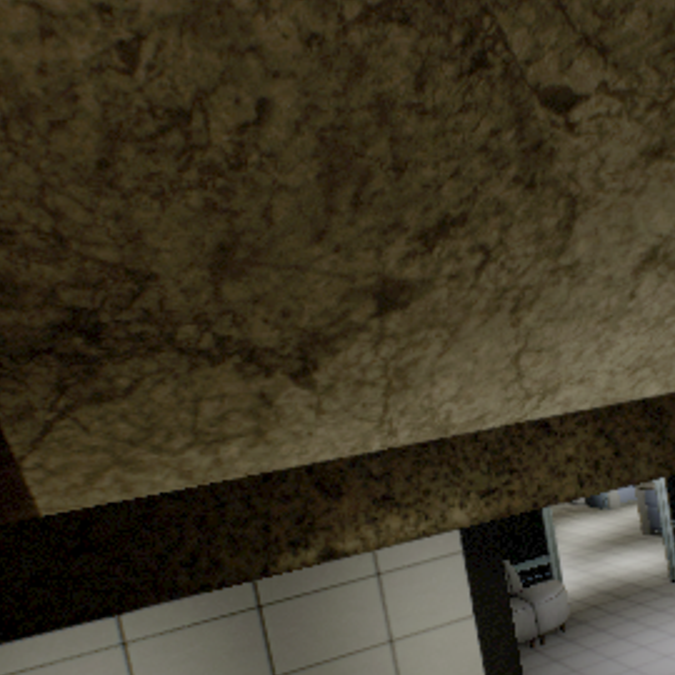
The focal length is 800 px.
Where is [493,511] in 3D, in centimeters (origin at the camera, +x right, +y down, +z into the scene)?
(48, 54, 241)

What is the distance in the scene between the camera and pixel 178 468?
191 cm

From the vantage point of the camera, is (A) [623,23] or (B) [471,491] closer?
(A) [623,23]

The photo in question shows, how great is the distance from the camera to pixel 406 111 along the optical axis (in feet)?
4.11

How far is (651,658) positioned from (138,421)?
885 centimetres

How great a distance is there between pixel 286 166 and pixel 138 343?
0.45 metres

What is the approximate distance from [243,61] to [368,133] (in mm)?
217

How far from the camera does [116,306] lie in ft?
4.72

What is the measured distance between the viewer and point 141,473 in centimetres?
189

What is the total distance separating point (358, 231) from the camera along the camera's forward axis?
56.4 inches

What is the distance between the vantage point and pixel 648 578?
11960mm

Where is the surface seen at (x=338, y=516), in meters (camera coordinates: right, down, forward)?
(0.01, 0.52, 2.31)

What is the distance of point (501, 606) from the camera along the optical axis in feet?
18.4

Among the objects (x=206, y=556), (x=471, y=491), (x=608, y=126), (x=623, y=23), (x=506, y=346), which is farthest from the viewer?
(x=471, y=491)

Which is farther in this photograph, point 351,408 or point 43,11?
point 351,408

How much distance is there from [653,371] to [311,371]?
3.45 feet

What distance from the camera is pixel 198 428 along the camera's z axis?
1.80m

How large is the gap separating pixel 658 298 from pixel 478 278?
55 cm

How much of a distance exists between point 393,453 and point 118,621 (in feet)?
11.2

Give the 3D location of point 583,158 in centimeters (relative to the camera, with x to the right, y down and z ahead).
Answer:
(44, -31, 142)

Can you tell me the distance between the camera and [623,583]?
39.4 feet

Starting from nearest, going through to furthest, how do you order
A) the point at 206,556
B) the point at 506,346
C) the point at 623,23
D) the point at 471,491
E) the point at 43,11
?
1. the point at 43,11
2. the point at 623,23
3. the point at 506,346
4. the point at 206,556
5. the point at 471,491

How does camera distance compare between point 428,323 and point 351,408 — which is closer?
point 428,323
